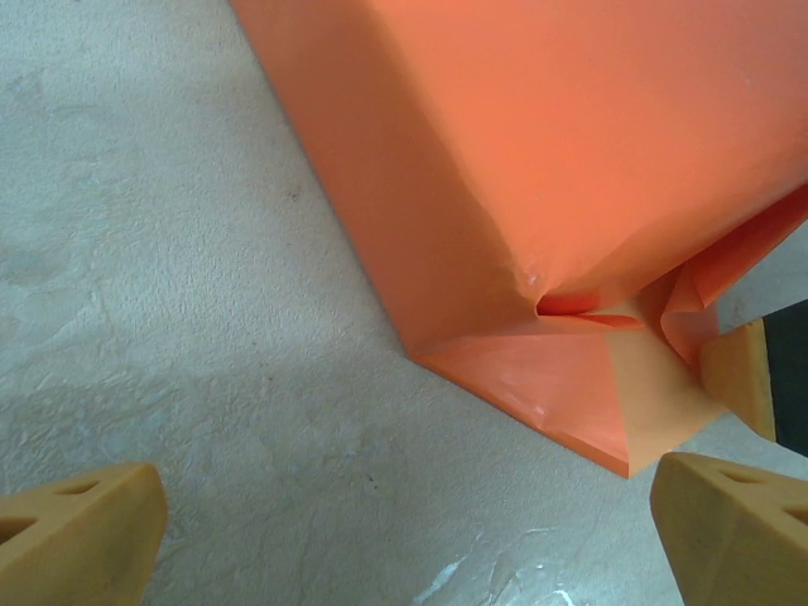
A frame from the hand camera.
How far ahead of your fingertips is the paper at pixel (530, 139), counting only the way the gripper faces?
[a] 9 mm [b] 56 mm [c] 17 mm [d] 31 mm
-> [d] 31 mm
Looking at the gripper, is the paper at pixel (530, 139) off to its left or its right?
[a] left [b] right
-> [b] right
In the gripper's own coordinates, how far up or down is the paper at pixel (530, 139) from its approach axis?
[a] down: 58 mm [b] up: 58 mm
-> [b] up: 58 mm
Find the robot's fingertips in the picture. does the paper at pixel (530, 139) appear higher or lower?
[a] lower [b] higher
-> [b] higher
